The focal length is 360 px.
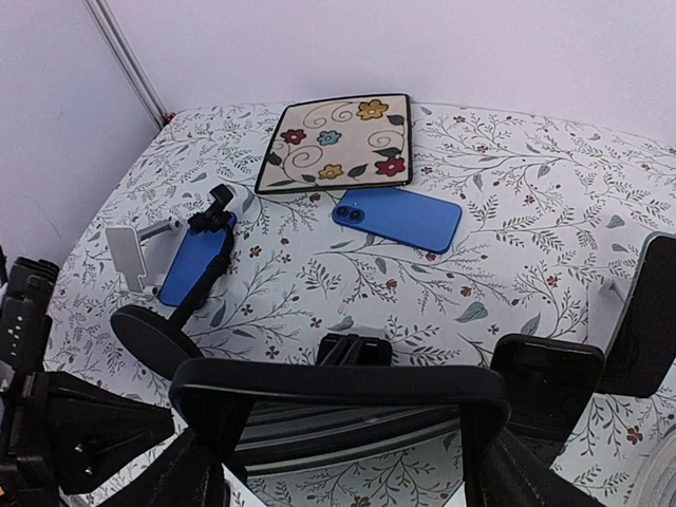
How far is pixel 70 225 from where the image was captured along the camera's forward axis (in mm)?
588

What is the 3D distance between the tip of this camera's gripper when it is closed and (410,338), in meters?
0.252

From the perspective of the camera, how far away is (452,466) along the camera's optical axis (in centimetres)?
8.0

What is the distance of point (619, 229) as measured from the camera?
34.1 centimetres

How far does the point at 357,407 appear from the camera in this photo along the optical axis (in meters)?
0.063

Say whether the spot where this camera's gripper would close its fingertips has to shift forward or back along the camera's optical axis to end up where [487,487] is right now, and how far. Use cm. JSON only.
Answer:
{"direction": "back", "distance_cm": 2.1}

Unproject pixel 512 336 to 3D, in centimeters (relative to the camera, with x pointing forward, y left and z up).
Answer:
(18.6, -9.9, -4.8)

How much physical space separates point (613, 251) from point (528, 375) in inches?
10.10

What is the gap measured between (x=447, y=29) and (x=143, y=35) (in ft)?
1.912

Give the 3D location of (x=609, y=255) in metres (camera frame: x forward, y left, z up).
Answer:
(0.328, -0.306, -0.004)

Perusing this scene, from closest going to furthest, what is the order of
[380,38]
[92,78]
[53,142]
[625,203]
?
1. [625,203]
2. [380,38]
3. [53,142]
4. [92,78]

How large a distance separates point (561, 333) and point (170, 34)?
2.554ft

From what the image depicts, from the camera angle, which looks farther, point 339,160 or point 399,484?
point 339,160

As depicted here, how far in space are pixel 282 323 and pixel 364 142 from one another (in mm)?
281

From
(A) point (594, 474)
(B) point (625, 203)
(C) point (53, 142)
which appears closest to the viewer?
(A) point (594, 474)

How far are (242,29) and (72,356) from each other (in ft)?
1.917

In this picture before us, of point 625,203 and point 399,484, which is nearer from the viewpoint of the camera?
point 399,484

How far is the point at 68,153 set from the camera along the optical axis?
1.820ft

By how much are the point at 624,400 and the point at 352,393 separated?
0.342 meters

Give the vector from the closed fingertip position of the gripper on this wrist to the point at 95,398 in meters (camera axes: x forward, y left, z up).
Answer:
(0.071, 0.143, -0.033)

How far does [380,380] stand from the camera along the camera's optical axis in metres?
0.062

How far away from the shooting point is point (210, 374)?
0.064 metres

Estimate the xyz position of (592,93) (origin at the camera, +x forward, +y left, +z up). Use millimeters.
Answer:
(408, -375, 235)

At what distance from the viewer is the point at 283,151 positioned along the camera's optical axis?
0.519m

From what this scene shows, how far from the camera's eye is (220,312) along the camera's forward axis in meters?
0.397

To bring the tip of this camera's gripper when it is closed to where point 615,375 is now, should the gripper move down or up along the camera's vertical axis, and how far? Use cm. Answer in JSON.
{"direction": "down", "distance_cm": 5.1}

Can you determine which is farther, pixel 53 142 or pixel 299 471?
pixel 53 142
